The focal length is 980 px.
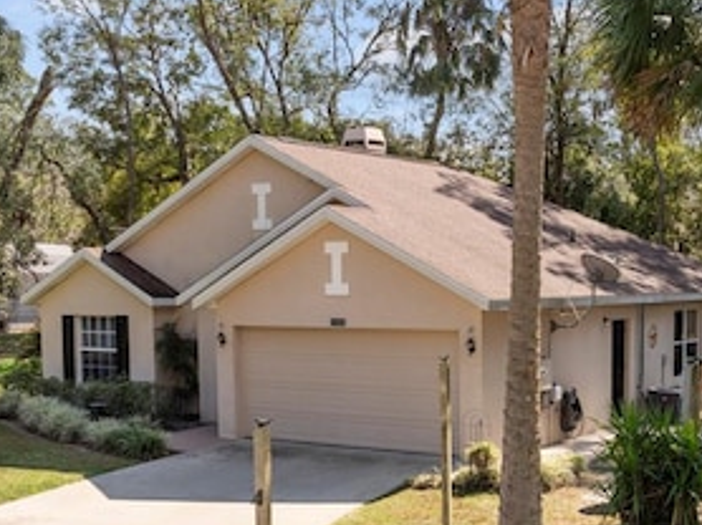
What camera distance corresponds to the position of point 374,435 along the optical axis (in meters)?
15.7

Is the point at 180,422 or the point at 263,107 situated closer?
the point at 180,422

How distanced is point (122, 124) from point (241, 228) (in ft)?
56.8

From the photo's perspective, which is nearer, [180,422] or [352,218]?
[352,218]

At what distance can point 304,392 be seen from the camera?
1646 cm

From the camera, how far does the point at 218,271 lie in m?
17.7

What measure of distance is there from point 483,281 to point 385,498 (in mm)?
3884

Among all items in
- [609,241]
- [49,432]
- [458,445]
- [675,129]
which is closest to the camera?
[675,129]

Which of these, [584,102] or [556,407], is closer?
[556,407]

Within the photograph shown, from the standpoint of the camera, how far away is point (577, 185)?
3171cm

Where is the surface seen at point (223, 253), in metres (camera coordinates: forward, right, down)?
(19.57, -2.46, -0.13)

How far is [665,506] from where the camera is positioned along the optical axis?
904 centimetres

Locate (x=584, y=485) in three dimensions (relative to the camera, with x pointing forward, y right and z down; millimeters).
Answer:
(12479, 3086, 2948)

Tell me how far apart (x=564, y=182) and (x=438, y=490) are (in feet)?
68.8

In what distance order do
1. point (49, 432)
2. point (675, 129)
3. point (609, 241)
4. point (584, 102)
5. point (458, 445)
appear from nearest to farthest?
1. point (675, 129)
2. point (458, 445)
3. point (49, 432)
4. point (609, 241)
5. point (584, 102)

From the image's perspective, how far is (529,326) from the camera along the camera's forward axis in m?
5.04

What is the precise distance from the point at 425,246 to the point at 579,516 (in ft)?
18.8

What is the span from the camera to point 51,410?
698 inches

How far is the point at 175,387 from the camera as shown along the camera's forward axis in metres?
18.7

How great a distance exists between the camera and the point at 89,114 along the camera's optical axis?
34977mm

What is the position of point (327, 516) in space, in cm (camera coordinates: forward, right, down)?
(1141, -28, 302)

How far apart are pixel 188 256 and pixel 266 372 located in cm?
418

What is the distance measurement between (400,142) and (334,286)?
2059cm
